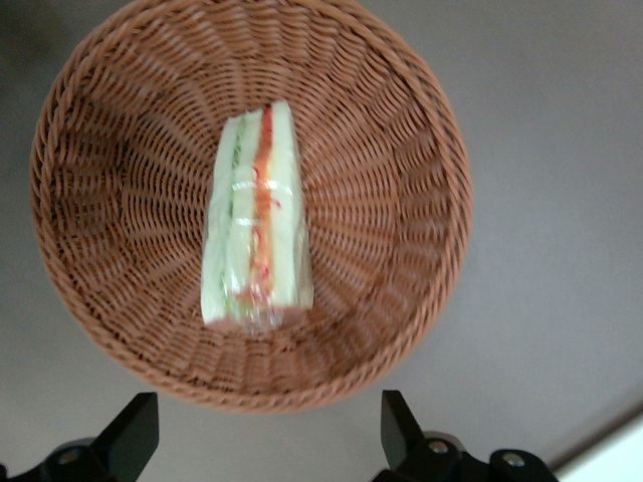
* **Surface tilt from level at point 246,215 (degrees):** 48°
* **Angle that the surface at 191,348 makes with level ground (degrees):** 58°
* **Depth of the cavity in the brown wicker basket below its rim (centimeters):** 4 cm
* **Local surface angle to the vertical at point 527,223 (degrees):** 90°
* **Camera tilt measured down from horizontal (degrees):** 79°
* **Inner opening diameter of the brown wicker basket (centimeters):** 27 cm
